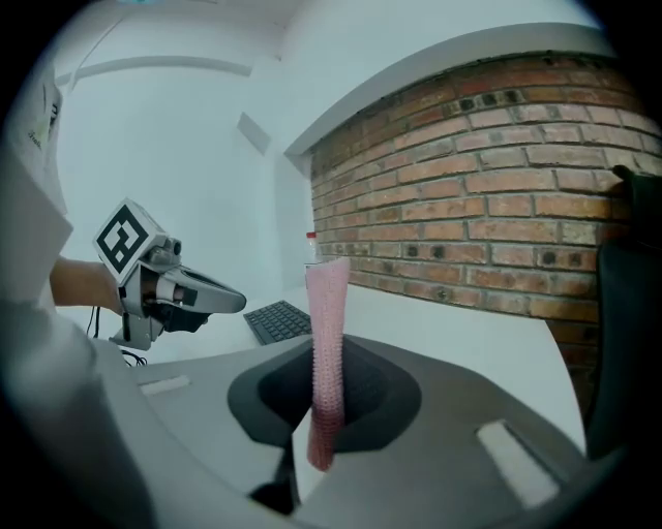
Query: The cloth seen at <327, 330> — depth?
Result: 8.2 cm.
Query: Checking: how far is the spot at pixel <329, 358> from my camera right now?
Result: 7.5 cm.
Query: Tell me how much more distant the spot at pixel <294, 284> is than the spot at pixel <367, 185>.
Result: 25.6 cm.
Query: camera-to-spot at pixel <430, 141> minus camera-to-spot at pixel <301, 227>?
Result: -44.9 cm.
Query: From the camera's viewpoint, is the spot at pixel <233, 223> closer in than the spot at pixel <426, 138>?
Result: No.
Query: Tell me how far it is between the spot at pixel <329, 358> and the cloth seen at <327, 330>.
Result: 1.5 cm.
